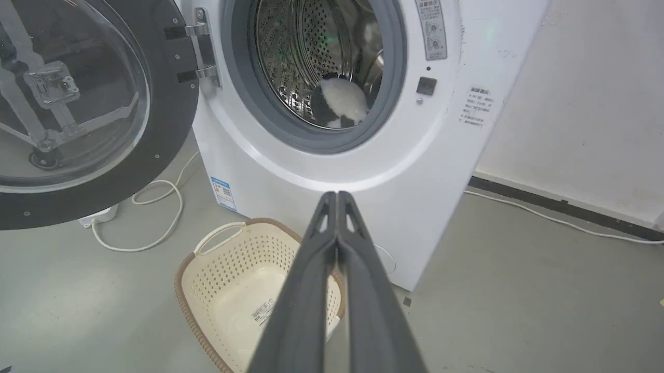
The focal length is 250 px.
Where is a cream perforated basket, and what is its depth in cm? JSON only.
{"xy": [231, 275], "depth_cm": 59.4}
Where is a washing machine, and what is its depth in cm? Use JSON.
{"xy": [125, 69], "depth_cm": 38.9}
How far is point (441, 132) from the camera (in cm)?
34.8
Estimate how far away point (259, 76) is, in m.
0.53
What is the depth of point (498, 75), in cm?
28.3
